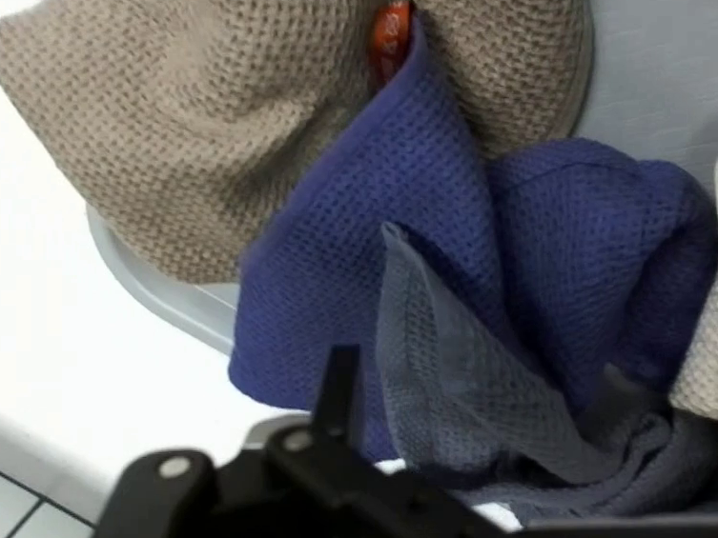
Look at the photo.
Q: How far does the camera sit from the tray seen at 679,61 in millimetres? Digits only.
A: 243
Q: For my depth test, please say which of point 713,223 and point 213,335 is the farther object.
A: point 213,335
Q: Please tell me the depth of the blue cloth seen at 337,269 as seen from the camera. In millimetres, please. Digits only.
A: 273
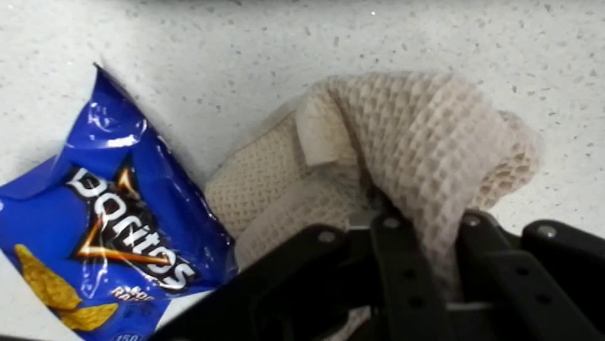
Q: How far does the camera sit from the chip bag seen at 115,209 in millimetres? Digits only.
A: 243
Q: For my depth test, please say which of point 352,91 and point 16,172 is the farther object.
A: point 16,172
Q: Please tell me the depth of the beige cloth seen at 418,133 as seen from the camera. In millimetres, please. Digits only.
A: 137
